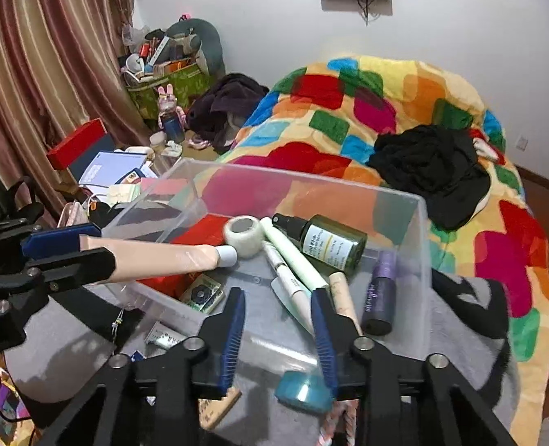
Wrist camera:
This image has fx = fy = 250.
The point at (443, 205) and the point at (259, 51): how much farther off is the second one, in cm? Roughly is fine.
100 cm.
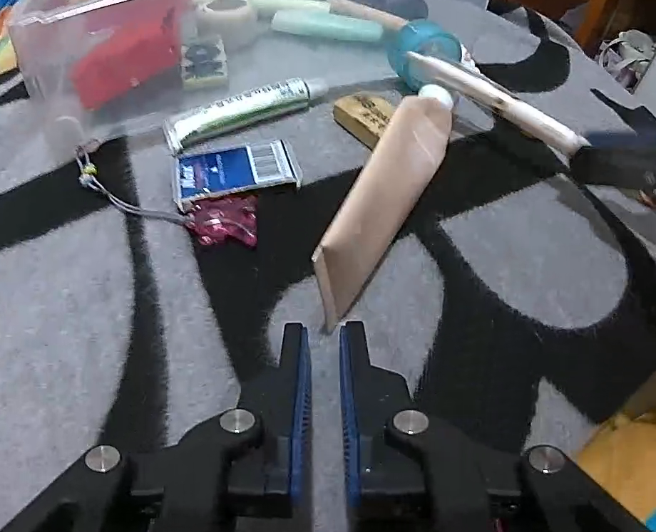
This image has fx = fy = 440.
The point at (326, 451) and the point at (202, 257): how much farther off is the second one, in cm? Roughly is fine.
4 cm.
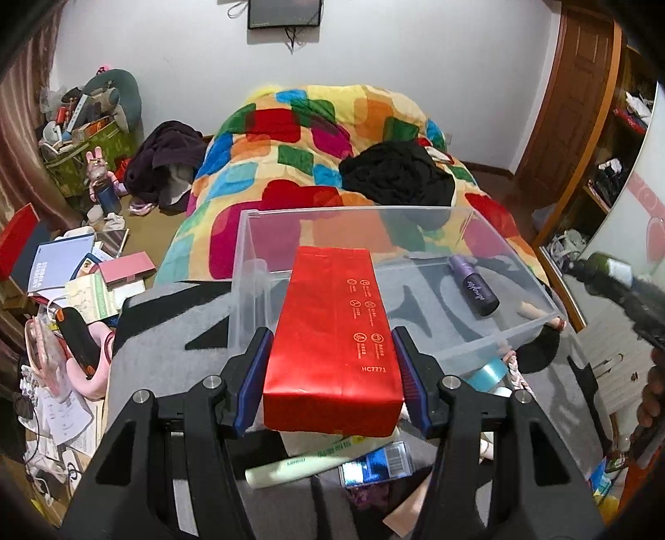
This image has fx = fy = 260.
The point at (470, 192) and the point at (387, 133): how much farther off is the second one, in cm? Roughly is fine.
11 cm.
